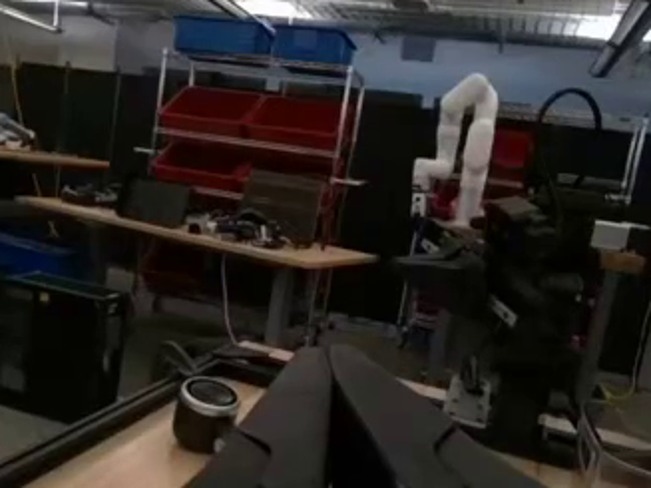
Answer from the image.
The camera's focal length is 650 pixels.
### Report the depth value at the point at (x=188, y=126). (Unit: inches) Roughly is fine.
155 inches or so.

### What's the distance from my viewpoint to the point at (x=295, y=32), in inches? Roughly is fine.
I'd say 150 inches.

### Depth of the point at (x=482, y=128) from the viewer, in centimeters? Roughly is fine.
About 255 centimeters.

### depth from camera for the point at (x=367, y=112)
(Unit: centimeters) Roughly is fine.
Depth: 395 centimeters.

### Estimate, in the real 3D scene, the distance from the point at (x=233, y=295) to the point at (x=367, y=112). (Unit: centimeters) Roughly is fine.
Just about 144 centimeters.

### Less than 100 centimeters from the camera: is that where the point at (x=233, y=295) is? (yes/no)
No

